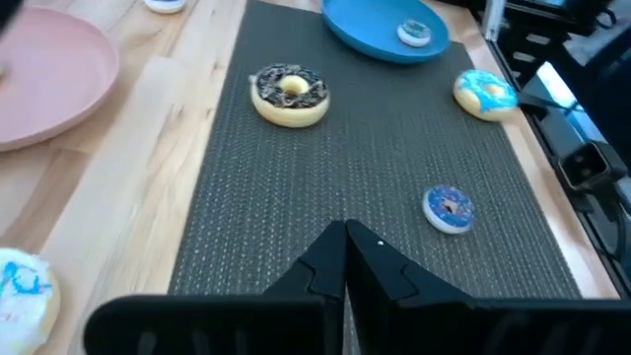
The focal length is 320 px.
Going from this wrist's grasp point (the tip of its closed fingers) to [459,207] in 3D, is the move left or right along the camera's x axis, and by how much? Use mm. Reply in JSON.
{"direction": "right", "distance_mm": 126}

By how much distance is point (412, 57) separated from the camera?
16.85 inches

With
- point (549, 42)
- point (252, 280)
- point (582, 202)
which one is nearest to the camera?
point (252, 280)

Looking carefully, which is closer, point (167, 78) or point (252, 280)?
point (252, 280)

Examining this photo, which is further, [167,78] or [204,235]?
[167,78]

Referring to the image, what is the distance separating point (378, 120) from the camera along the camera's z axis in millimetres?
378

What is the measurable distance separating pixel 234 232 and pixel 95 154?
5.60 inches

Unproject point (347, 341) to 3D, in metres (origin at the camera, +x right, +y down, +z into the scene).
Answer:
(0.022, 0.117, 0.232)

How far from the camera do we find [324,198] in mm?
298

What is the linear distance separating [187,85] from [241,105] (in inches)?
2.49

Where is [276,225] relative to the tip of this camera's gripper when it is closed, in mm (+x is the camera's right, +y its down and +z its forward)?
(-45, 18, 163)

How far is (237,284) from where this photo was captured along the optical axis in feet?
0.780

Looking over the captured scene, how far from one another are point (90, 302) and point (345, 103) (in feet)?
1.013

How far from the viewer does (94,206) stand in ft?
0.818

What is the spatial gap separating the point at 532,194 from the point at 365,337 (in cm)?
36.7

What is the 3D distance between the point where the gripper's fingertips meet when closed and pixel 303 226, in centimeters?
17.0

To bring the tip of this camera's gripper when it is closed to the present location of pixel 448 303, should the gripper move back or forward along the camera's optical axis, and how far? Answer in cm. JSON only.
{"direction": "back", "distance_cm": 7.0}

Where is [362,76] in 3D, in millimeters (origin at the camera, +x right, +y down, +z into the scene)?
(59, -139, 423)

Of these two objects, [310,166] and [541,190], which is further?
[541,190]

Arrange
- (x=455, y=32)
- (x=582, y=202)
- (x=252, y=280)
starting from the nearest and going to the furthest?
(x=252, y=280) → (x=582, y=202) → (x=455, y=32)

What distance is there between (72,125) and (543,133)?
0.546 meters

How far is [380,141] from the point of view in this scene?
0.358m

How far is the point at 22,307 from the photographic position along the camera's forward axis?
180 mm

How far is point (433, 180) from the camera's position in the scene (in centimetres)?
34.0

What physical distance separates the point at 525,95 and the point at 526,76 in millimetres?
346

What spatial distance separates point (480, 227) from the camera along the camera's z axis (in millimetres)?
317

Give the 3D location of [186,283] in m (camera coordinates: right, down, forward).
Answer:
(-0.095, 0.074, 0.231)
